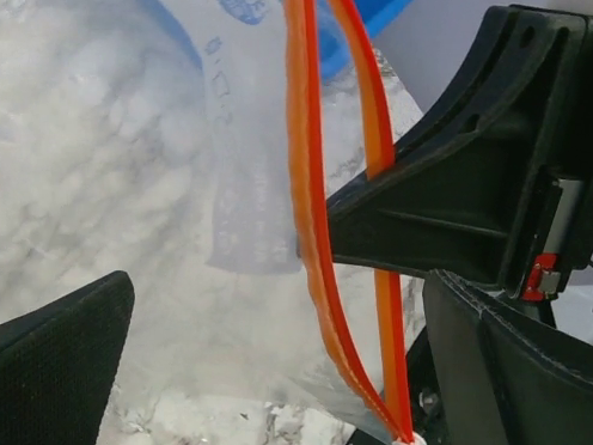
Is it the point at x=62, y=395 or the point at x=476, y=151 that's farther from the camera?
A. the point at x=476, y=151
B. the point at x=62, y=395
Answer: A. the point at x=476, y=151
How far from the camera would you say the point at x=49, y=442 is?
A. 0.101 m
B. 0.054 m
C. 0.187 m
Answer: A. 0.101 m
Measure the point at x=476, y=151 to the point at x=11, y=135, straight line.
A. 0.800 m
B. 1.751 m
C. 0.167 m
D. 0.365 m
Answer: D. 0.365 m
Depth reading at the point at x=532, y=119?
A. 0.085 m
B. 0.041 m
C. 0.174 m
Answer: C. 0.174 m
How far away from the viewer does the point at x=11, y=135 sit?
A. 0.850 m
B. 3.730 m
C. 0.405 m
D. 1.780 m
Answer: C. 0.405 m
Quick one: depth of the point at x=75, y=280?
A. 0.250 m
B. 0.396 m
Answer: B. 0.396 m
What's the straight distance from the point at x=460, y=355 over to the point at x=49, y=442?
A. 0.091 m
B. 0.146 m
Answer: A. 0.091 m
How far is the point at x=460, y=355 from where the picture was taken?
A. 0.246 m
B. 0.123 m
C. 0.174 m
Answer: B. 0.123 m
